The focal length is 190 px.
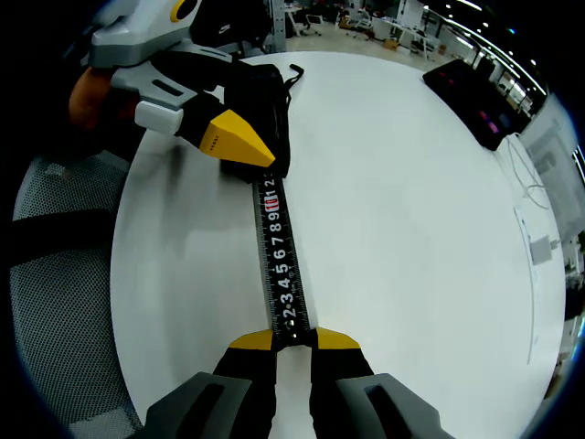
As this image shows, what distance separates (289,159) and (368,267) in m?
0.11

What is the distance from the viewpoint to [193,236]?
0.15 m

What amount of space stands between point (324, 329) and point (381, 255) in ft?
0.24

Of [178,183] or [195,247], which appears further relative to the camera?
[178,183]

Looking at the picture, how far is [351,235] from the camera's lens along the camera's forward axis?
0.14 meters

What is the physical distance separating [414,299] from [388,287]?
2.7 cm

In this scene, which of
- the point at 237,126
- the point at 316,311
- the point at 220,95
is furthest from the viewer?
the point at 220,95

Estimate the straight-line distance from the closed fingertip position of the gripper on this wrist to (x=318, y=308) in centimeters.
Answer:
1.6

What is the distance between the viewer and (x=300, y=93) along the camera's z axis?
20.5 cm

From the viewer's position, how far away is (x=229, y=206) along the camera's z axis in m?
0.16

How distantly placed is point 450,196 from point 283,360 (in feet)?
0.73

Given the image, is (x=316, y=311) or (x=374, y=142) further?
(x=374, y=142)

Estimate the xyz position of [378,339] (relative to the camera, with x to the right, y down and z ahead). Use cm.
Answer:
(6.3, 7.9, 11.9)

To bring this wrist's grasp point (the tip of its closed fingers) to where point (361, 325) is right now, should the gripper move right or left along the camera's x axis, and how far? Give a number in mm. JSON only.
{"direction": "right", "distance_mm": 45}

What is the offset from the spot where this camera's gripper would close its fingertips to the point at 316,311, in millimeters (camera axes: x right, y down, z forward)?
(12, -7, 2)

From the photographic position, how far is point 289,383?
0.359 ft

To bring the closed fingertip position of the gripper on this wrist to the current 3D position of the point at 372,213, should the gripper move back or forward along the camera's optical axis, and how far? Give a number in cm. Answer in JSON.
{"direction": "forward", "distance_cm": 2.5}

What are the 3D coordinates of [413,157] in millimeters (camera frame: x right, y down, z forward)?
(131, -83, 171)

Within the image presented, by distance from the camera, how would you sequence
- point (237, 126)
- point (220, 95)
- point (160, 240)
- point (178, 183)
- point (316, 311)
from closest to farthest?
1. point (237, 126)
2. point (316, 311)
3. point (160, 240)
4. point (178, 183)
5. point (220, 95)

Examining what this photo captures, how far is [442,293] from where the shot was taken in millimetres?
126

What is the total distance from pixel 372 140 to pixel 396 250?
118 mm

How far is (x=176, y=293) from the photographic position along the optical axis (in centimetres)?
13.4

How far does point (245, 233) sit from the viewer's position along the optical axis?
0.15m

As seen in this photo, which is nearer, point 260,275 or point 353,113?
point 260,275

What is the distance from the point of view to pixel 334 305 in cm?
12.8

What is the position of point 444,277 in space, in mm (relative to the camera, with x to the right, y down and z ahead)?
(134, 39, 131)

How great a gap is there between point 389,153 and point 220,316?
21.7cm
